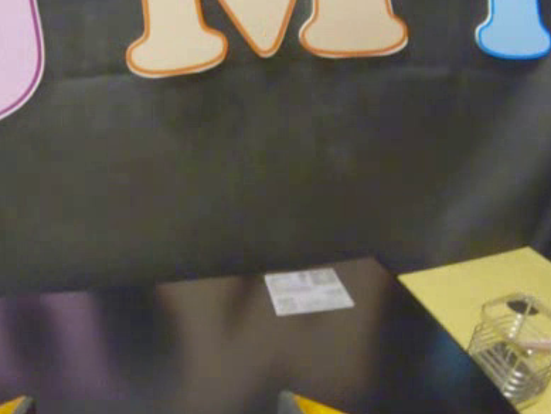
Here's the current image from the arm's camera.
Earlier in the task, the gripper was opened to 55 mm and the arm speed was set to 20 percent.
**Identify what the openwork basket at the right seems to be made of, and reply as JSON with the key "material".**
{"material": "metal wire"}

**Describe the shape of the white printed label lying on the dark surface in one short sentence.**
The white label is roughly rectangular.

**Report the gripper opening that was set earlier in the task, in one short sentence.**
The gripper was opened to 55 mm.

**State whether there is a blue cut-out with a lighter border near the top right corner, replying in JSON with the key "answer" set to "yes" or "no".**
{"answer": "yes"}

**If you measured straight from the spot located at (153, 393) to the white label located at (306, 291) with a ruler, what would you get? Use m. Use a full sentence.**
Going straight from the spot located at (153, 393) to the white label located at (306, 291) covers 0.125m.

